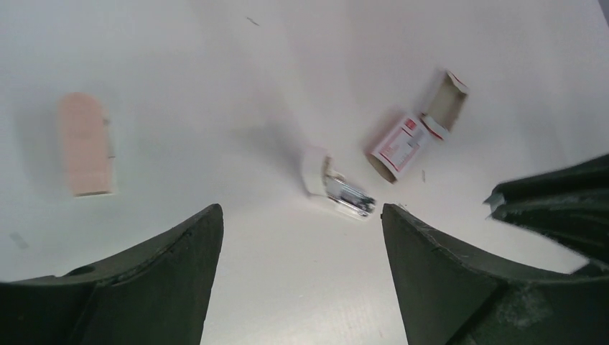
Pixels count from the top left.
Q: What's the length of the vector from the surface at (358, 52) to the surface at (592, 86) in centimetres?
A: 42.7 centimetres
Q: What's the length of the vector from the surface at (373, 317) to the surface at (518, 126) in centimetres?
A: 31.3 centimetres
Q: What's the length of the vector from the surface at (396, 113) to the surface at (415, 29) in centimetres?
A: 11.7 centimetres
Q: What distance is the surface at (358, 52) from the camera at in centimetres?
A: 32.8 centimetres
